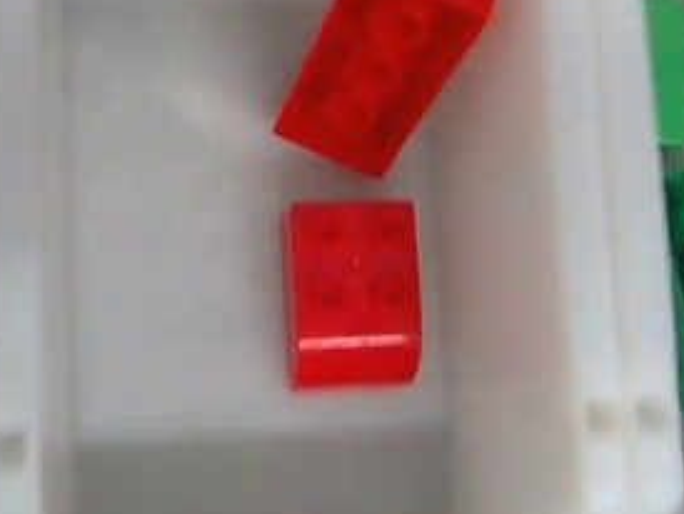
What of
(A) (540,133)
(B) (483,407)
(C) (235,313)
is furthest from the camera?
(C) (235,313)

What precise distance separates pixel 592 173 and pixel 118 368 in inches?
4.98

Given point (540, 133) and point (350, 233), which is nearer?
point (540, 133)

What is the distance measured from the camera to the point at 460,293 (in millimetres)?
249

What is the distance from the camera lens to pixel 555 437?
198 mm

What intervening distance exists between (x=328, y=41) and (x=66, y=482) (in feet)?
0.389

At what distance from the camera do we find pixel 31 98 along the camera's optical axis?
0.583ft

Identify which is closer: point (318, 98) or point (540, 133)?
point (540, 133)

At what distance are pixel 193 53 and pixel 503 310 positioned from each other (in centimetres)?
10.8

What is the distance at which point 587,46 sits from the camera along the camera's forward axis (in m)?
0.201

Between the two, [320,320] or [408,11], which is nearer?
[408,11]

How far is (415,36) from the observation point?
22.0 cm

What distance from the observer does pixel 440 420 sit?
264mm

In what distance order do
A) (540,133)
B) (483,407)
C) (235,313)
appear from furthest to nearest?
(235,313)
(483,407)
(540,133)

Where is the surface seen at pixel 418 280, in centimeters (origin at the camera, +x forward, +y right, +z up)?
(24.7, 1.8, -0.6)

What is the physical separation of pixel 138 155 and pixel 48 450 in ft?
0.312

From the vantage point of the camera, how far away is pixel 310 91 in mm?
244

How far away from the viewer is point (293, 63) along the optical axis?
0.267m

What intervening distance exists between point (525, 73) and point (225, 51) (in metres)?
0.090

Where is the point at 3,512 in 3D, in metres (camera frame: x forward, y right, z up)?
(0.169, -0.060, -0.045)

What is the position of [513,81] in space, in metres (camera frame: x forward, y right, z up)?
(0.214, 0.036, 0.038)

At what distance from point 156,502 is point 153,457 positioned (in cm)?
1.1

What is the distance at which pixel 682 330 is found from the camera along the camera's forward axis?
0.257 m
